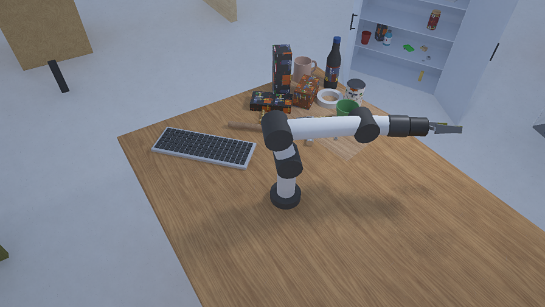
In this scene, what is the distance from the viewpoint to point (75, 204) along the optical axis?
2.031 m

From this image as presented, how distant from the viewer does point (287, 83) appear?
4.913 ft

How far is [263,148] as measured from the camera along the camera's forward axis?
4.313 feet

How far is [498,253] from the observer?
3.354 ft

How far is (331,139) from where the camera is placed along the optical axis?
1354 millimetres

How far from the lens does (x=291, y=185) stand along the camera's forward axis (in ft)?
3.525

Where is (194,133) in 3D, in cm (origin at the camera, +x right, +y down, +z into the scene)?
(-29.4, -7.4, 134.4)

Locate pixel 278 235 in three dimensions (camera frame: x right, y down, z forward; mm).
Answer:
(17, 241, 1055)

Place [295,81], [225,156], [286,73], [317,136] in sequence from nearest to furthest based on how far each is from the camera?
[317,136], [225,156], [286,73], [295,81]

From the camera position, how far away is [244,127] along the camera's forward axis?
1374mm

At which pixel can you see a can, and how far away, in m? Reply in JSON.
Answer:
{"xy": [355, 90], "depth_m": 1.413}

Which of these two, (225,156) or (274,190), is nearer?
(274,190)

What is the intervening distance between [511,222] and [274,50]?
1.000 metres

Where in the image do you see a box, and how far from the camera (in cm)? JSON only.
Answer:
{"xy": [270, 102], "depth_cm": 145.7}

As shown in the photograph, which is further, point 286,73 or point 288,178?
point 286,73

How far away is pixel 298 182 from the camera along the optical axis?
120.2 centimetres

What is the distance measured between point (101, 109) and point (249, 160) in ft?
6.126

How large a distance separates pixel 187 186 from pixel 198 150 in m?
0.158

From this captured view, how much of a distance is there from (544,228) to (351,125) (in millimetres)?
1650

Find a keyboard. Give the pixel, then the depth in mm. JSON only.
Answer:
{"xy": [205, 147], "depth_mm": 1291}

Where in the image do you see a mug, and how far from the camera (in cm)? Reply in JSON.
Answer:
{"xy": [302, 69], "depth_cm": 156.6}
